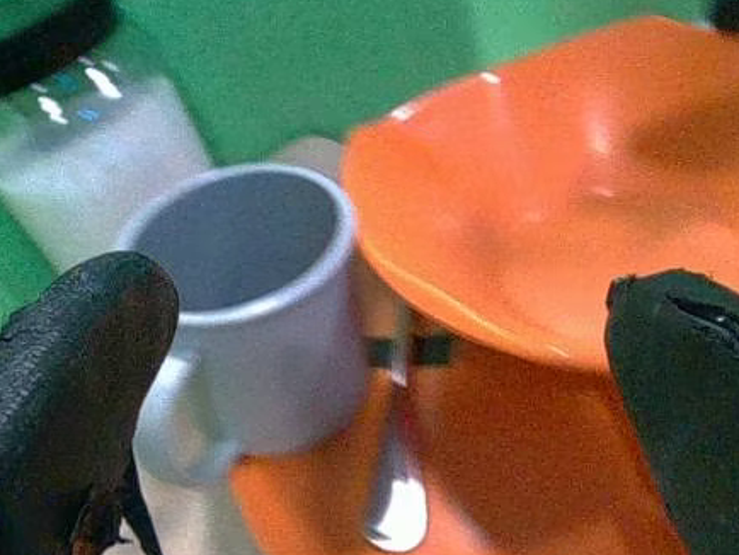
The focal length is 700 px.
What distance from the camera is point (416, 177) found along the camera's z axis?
10.04 inches

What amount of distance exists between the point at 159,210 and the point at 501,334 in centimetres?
12.6

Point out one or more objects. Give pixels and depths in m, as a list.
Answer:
- spoon [395, 479]: 0.229 m

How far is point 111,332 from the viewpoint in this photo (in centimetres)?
7.8

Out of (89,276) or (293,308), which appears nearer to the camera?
(89,276)

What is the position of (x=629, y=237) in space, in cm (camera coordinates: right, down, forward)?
(9.9, -1.6, 26.9)

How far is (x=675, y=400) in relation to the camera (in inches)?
3.35

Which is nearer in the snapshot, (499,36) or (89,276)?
(89,276)

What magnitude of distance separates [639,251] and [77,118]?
0.800ft

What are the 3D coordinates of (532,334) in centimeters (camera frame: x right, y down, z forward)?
(4.0, 1.4, 17.3)

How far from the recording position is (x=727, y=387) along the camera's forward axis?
7.5 centimetres

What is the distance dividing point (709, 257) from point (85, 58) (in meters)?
0.264

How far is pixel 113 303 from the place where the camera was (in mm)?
79

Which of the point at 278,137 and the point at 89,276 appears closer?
the point at 89,276

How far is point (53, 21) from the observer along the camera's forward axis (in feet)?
0.894

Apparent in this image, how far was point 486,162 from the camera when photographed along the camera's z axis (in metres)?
0.277

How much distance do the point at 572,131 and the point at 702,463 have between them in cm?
22.2

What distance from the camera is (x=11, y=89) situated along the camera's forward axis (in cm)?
27.5
